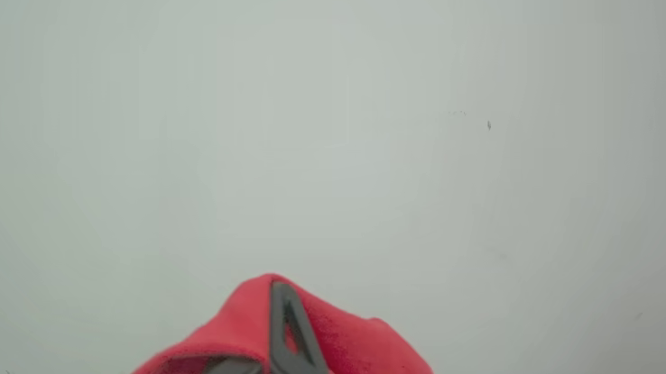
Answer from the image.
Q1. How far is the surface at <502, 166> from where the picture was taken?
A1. Estimated at 56.2 cm.

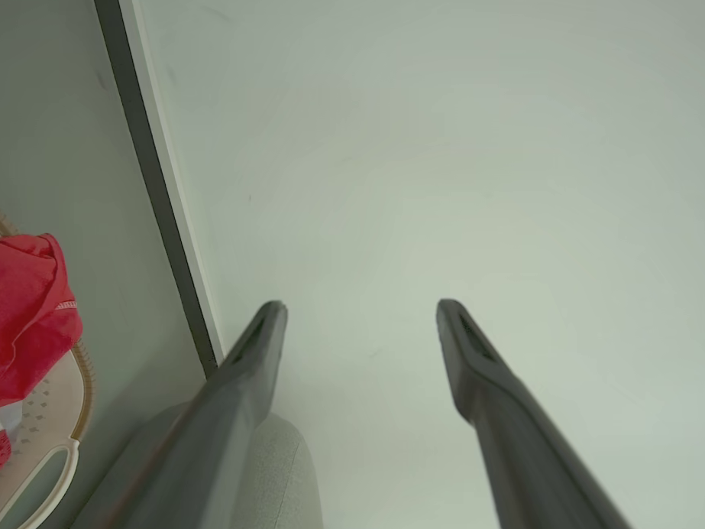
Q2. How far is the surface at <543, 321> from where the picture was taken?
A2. Estimated at 73.6 cm.

